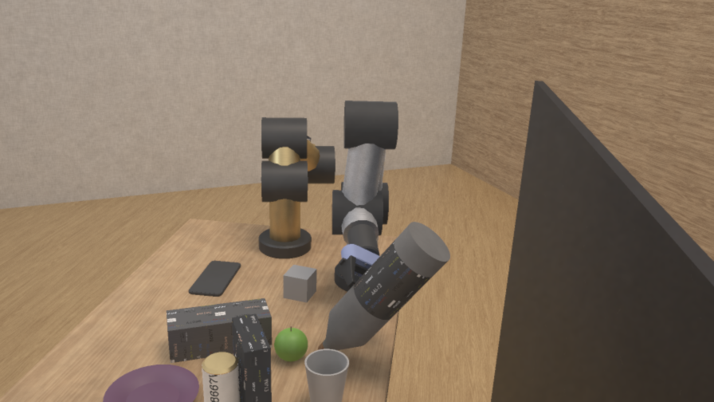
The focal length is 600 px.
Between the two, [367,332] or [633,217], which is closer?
[633,217]

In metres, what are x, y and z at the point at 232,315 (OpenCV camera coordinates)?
(-0.235, 0.215, 1.137)

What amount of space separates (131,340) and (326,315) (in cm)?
38.8

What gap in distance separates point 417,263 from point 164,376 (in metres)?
0.487

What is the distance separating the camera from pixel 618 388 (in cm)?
70.9

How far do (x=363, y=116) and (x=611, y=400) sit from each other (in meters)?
0.664

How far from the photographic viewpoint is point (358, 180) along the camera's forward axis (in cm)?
121.1

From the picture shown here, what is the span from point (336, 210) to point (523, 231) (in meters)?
0.528

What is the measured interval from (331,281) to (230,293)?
0.763ft

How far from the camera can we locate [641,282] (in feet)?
2.173

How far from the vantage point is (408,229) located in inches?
38.92

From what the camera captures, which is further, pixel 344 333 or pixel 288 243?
pixel 288 243

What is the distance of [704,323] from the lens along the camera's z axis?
0.510m

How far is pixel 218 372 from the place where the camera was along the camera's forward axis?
0.876 metres

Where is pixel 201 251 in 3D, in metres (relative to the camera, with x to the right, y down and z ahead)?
(-0.399, 0.130, 1.548)

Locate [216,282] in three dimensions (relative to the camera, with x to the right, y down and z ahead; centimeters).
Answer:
(-32.1, 18.7, 138.0)

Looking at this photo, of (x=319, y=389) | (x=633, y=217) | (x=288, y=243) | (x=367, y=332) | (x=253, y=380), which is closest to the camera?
(x=633, y=217)

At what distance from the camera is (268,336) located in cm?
115.1

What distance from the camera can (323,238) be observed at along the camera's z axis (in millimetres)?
1654

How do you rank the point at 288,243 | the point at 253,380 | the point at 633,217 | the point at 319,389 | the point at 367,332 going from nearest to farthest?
the point at 633,217 → the point at 253,380 → the point at 319,389 → the point at 367,332 → the point at 288,243

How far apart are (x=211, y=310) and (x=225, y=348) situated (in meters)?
0.076

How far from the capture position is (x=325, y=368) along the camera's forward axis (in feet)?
3.367
